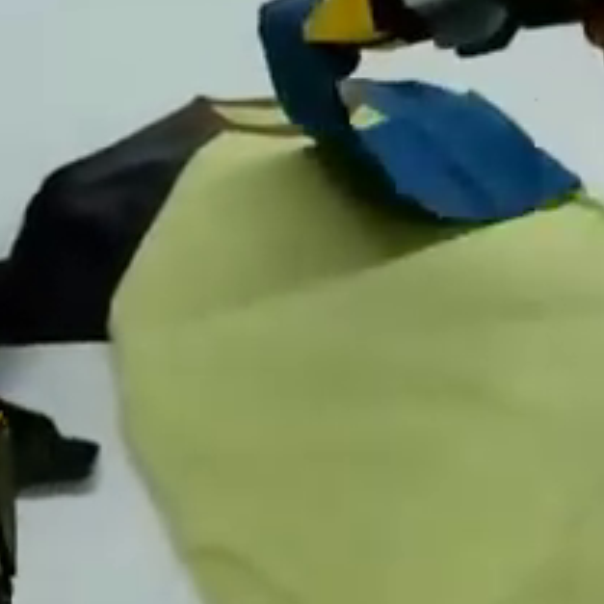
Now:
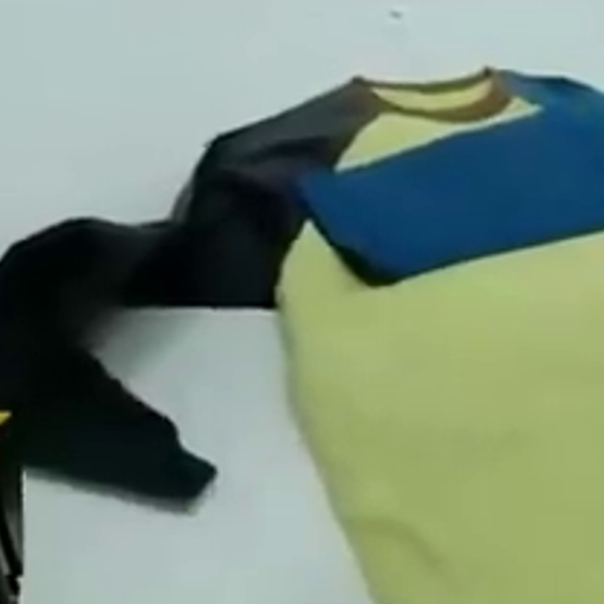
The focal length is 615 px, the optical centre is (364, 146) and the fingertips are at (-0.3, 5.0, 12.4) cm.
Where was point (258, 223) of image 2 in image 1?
[91, 256]
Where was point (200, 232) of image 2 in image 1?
[36, 268]
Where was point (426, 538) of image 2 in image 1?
[264, 565]
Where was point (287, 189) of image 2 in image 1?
[121, 218]
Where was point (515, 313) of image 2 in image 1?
[363, 328]
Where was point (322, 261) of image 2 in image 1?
[156, 290]
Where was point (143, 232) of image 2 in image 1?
out of view
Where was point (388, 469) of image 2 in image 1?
[223, 498]
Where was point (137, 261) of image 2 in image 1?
out of view
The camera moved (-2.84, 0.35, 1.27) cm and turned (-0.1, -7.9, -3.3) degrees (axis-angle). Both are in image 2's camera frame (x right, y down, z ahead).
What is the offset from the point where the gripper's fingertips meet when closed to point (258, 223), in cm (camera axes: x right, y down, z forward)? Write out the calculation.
Match in image 1: (91, 256)
Lens distortion: too large to triangulate
Depth ≈ 32.8 cm
Right of the camera = (x - centre x) × depth / focal length = (258 - 364) × 32.8 / 615 = -5.7 cm
Down from the camera = (y - centre y) × depth / focal length = (223 - 146) × 32.8 / 615 = 4.1 cm
Offset = (right, down, depth) - fingertips = (-5.7, 4.1, 32.8) - (-0.3, 5.0, 12.4) = (-5.4, -0.9, 20.4) cm
If I closed now, would that point be between the fingertips? no
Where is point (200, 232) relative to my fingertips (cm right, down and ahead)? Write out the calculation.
Match in image 1: (36, 268)
Lens distortion: too large to triangulate
Depth ≈ 31.2 cm
Right of the camera ≈ -8.6 cm
Down from the camera ≈ 4.5 cm
Offset = (right, down, depth) - fingertips = (-8.6, 4.5, 31.2) - (-0.3, 5.0, 12.4) = (-8.3, -0.5, 18.8) cm
If I closed now, would that point be between the fingertips? no
